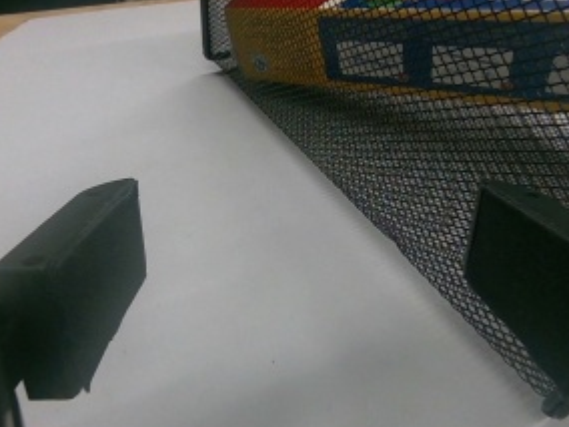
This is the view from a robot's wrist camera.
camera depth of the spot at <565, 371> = 0.079 metres
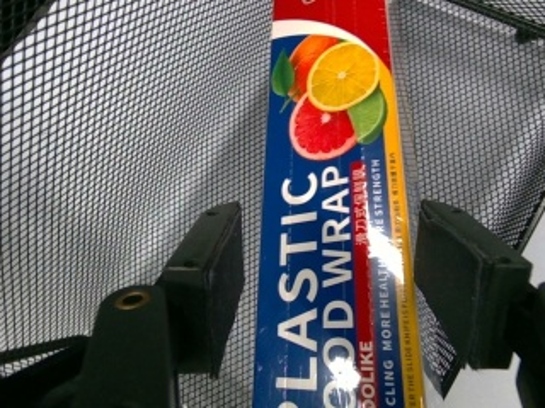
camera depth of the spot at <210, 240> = 0.086 metres
